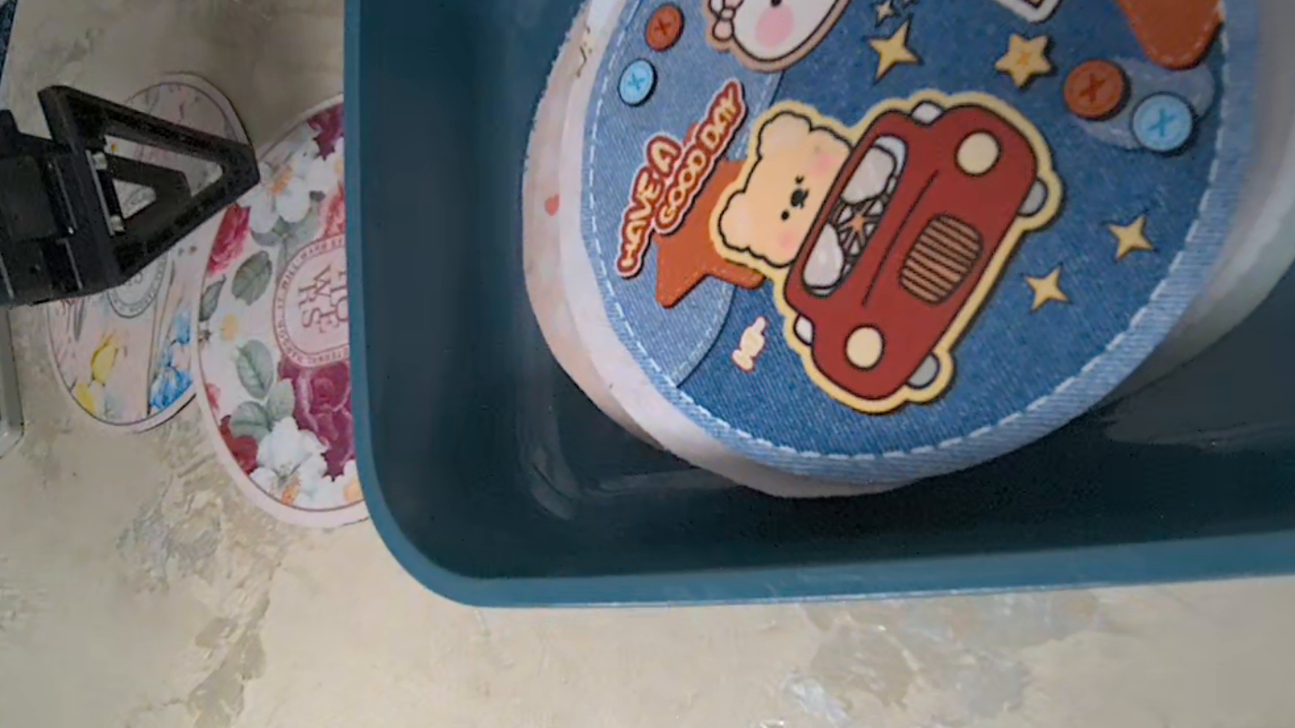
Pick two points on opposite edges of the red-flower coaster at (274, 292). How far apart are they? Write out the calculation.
Actual size ≈ 16.4 cm
Edges: (265, 153), (286, 518)
Apparent size = √((286 - 265)² + (518 - 153)²) = 366 px
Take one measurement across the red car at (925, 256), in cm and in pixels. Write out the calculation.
Actual size ≈ 4.9 cm
Edges: (828, 195), (985, 295)
Apparent size = √((985 - 828)² + (295 - 195)²) = 186 px
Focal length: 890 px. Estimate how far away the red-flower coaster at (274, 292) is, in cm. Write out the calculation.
Distance = focal length × actual size / apparent size = 890 × 16.4 / 366 = 39.9 cm
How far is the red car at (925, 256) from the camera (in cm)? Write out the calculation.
Distance = focal length × actual size / apparent size = 890 × 4.9 / 186 = 23.4 cm
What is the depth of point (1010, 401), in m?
0.218
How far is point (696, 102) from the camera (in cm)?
27.4
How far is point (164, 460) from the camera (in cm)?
44.8
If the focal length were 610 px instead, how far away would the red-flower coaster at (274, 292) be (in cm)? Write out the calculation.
Distance = focal length × actual size / apparent size = 610 × 16.4 / 366 = 27.3 cm
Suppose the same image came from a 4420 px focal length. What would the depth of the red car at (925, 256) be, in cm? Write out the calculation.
Distance = focal length × actual size / apparent size = 4420 × 4.9 / 186 = 116.4 cm
